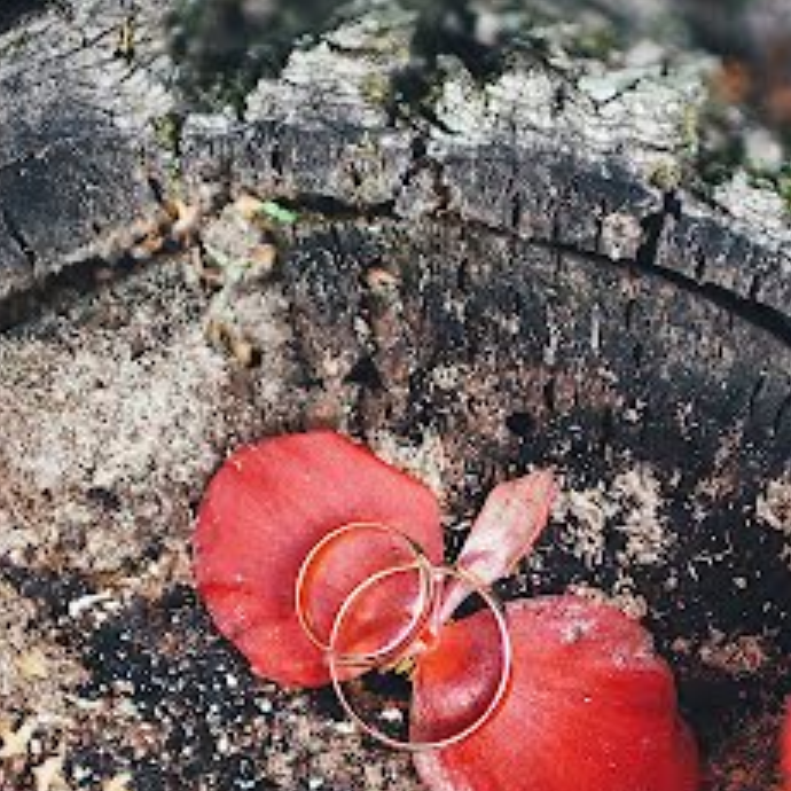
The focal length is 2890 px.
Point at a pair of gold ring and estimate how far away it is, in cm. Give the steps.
Location: (410, 631)
Opposite edges: (324, 534), (479, 730)
Apparent span = √((479 − 324)² + (730 − 534)²) = 250 px
Physical span ≈ 2.8 cm
Depth = focal length × physical span / apparent span = 2890 × 2.8 / 250 = 32.4 cm
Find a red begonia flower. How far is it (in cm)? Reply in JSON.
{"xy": [476, 672], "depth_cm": 32.5}
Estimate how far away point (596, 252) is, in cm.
32.7
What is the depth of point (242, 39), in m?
0.338
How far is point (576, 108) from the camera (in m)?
0.332
